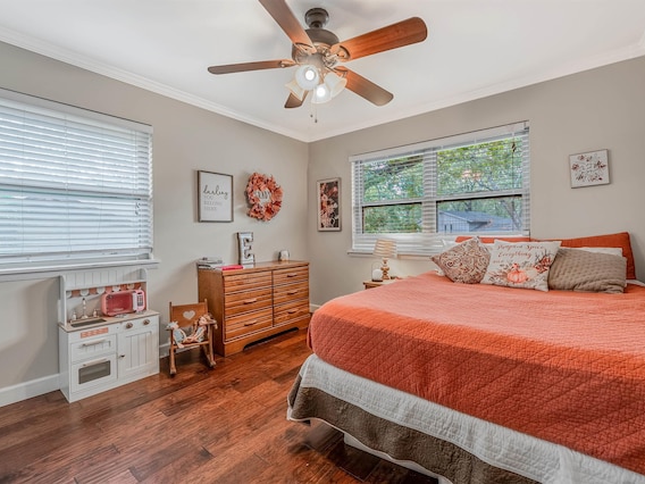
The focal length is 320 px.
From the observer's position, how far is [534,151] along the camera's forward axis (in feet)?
9.29

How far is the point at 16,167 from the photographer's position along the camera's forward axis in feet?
6.73

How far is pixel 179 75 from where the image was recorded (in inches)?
102

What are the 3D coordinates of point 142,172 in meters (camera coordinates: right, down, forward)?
(-1.60, -0.62, 2.71)

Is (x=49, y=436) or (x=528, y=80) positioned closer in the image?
(x=49, y=436)

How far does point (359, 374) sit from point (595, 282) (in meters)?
1.66

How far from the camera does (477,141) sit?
3115mm

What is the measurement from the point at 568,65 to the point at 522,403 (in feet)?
9.21

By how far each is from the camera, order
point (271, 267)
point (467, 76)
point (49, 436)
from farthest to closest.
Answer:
point (271, 267)
point (467, 76)
point (49, 436)

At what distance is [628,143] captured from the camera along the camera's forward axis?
2.47 meters

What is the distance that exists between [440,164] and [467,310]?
2.17 metres

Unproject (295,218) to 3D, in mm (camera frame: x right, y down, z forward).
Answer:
(-369, -311, 4198)

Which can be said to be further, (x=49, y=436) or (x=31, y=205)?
(x=31, y=205)

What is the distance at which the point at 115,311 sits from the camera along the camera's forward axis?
2465 mm

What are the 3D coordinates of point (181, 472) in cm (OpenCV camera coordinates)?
(-67, 108, 146)

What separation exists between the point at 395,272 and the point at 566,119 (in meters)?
2.00

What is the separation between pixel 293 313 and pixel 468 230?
203cm

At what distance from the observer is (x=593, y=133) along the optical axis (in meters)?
2.59

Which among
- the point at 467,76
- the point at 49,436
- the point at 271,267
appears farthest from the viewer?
the point at 271,267

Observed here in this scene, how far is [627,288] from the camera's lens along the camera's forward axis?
2150mm

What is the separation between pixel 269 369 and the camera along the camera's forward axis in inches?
102

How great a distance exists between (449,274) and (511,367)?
4.98ft

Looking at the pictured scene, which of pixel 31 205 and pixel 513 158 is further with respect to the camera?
pixel 513 158
